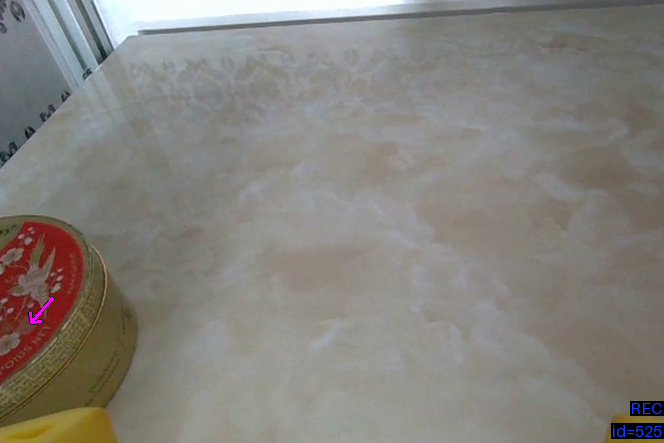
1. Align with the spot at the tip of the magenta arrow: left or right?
Left.
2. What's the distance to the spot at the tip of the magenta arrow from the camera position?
164 mm.
